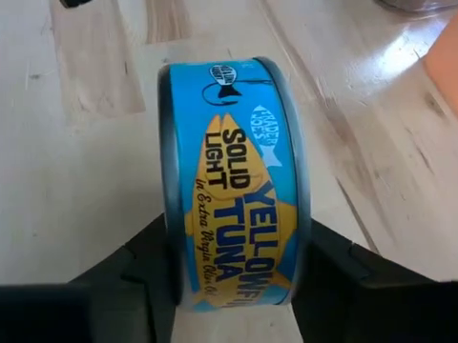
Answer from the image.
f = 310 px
length estimate for the can at (233, 162): 6.8 centimetres.
